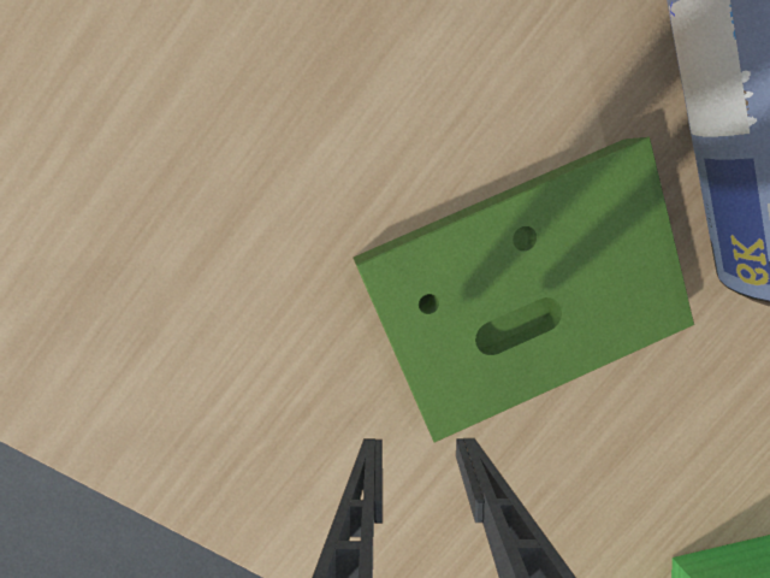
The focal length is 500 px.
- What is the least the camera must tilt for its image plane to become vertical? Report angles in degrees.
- approximately 74°
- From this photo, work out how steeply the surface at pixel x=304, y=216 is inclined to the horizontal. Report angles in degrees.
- approximately 0°
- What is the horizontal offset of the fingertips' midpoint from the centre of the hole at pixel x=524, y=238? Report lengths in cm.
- approximately 7 cm
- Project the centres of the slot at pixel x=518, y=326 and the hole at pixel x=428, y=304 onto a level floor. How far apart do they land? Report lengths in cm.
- approximately 3 cm
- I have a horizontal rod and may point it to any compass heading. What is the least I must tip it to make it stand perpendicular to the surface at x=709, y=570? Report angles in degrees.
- approximately 0°
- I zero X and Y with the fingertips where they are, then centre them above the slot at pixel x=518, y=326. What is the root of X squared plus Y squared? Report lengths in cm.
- approximately 5 cm
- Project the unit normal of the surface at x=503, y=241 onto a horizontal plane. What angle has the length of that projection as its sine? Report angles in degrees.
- approximately 0°
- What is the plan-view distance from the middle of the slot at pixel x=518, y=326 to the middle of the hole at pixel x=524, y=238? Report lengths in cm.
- approximately 3 cm
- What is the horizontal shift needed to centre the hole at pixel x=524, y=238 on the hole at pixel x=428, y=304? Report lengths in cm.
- approximately 4 cm
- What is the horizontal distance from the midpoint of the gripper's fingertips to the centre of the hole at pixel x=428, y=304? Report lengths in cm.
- approximately 3 cm
